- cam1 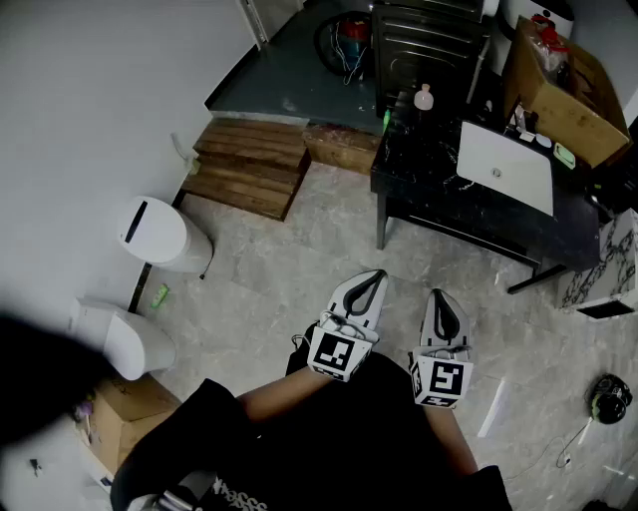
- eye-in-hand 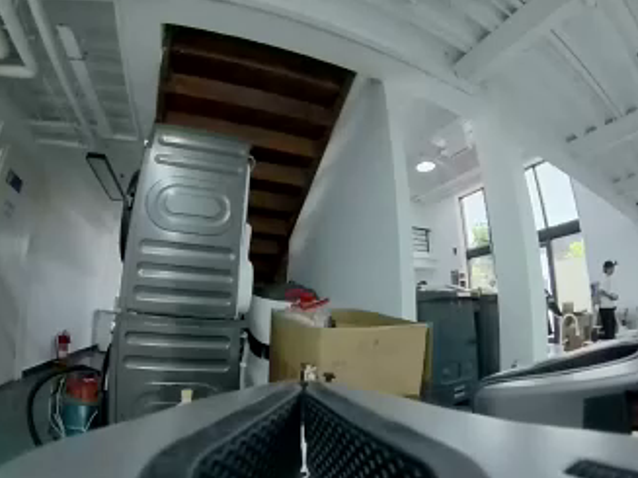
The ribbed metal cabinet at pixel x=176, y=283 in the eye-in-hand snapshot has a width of 0.464 meters.
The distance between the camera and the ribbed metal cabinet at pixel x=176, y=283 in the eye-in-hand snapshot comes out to 1.111 meters.
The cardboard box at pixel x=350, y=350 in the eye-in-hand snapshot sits 1.026 meters from the camera.
